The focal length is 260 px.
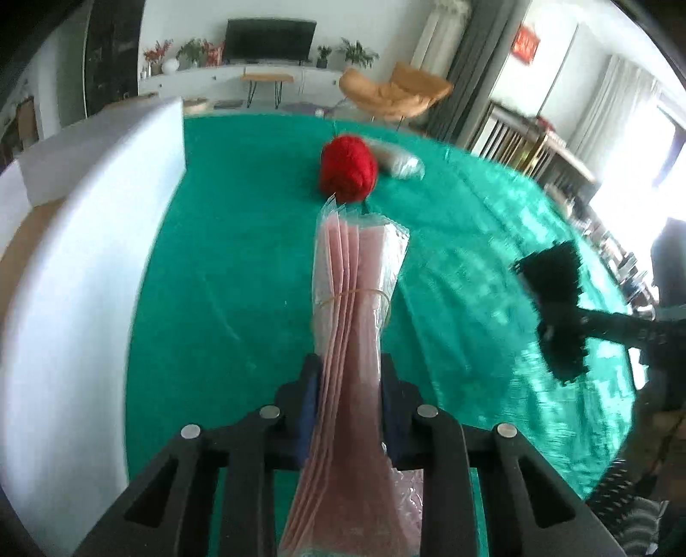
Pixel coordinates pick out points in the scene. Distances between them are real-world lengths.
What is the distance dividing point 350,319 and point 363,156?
21.2 centimetres

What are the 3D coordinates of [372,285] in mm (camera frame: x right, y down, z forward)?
(13, -4, 126)

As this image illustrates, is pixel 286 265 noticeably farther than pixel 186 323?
Yes

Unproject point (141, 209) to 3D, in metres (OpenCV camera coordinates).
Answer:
(-0.158, -0.065, 0.151)

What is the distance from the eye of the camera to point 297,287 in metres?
0.20

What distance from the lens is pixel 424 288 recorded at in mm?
232

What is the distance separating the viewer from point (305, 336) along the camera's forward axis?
178 mm

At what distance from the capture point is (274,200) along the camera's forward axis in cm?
25.7

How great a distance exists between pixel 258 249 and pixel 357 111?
8.095ft

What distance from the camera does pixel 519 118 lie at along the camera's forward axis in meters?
1.43

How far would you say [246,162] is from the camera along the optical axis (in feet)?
0.96

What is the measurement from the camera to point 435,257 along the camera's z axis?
10.35 inches

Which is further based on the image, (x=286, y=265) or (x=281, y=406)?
(x=286, y=265)

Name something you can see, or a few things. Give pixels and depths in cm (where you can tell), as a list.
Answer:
- thin rubber band (374, 291)
- orange chair (394, 92): 158.9 cm
- dark television (269, 34)

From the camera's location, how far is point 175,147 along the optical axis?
0.20 meters

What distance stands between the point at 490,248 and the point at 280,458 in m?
0.34

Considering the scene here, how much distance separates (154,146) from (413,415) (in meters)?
0.26

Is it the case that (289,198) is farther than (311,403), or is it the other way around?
(289,198)
